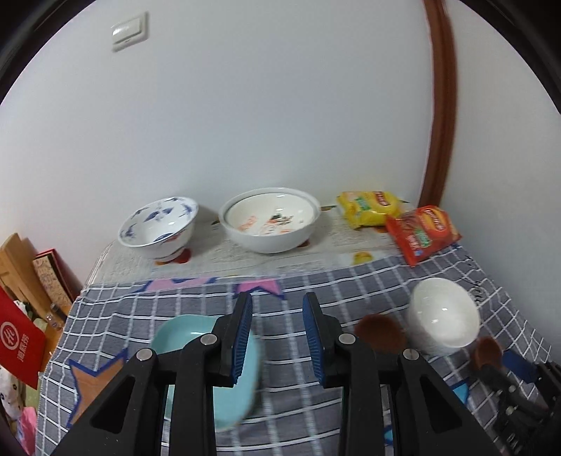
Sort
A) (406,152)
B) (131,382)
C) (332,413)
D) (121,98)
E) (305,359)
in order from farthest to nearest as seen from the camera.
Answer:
1. (406,152)
2. (121,98)
3. (305,359)
4. (332,413)
5. (131,382)

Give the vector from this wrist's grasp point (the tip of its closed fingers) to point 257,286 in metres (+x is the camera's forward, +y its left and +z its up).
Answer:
(0.209, 0.031, -0.033)

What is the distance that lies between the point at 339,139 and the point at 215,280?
16.66 inches

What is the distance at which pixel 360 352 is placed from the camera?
0.068 metres

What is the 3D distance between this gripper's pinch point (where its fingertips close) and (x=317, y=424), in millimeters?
176

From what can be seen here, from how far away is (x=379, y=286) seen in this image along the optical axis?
327mm

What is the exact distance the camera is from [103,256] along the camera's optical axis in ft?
1.377

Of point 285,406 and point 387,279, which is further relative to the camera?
point 387,279

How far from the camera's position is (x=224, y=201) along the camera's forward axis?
1.652ft

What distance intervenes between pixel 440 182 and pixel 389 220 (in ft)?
1.126

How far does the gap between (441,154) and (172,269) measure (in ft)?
2.577

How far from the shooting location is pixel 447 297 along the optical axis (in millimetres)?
248

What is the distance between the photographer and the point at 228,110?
0.387 m

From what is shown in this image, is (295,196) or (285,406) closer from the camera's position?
(285,406)

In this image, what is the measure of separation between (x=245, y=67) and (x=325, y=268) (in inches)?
17.28

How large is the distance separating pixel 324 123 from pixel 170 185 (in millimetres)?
389

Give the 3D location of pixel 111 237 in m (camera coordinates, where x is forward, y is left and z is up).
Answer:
(0.481, 0.471, 0.018)

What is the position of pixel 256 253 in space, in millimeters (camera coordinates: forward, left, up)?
(415, 40, -17)

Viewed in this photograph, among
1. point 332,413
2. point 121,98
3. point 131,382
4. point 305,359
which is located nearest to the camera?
point 131,382

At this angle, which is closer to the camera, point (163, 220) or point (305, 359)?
point (305, 359)

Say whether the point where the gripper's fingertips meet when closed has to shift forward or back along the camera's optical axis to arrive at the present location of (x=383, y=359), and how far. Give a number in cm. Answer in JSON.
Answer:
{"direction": "back", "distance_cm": 6.5}

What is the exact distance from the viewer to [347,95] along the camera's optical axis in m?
0.402

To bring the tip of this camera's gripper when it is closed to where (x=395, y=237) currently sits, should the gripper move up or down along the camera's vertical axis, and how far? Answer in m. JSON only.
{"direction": "up", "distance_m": 0.047}

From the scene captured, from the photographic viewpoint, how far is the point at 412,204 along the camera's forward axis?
0.619 metres

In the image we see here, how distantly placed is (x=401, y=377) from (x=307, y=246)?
374 millimetres

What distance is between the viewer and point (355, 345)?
0.236 feet

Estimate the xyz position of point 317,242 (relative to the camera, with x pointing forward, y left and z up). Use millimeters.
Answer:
(435, -82, 3)
